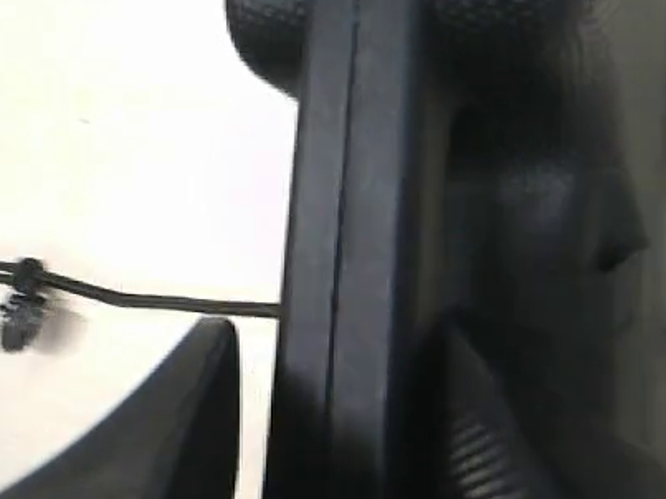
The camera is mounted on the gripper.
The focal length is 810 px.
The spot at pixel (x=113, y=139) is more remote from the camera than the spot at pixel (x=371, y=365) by 38 cm.
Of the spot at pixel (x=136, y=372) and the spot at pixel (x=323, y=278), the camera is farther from the spot at pixel (x=136, y=372).
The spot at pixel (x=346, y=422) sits 10 cm from the camera.
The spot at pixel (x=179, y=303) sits 42 cm from the camera.
